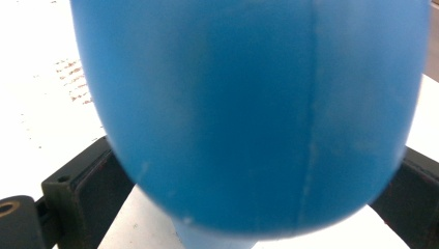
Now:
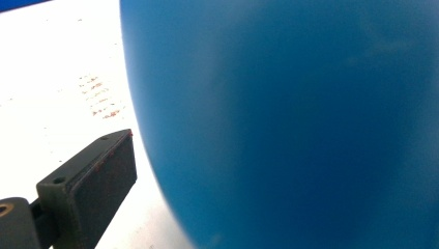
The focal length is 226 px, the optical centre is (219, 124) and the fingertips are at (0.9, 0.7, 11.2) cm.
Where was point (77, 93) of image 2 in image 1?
[54, 79]
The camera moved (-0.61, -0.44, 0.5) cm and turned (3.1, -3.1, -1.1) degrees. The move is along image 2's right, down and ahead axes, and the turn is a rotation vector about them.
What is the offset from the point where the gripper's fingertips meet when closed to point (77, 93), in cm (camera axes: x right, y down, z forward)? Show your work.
In image 1: (54, 79)
Lens distortion: small
Without the rotation = (54, 79) rotated by (-3.1, 3.1, 1.1) degrees = (74, 90)
Shift in x = 74 - 77 = -3 px, too small to triangulate
Depth ≈ 22.6 cm
Right of the camera = (x - centre x) · depth / focal length = (77 - 219) · 22.6 / 226 = -14.2 cm
Down from the camera = (y - centre y) · depth / focal length = (93 - 124) · 22.6 / 226 = -3.1 cm
Offset = (right, down, depth) - fingertips = (-14.2, -3.1, 22.6) - (0.9, 0.7, 11.2) = (-15.1, -3.8, 11.4) cm
Between the fingers? no
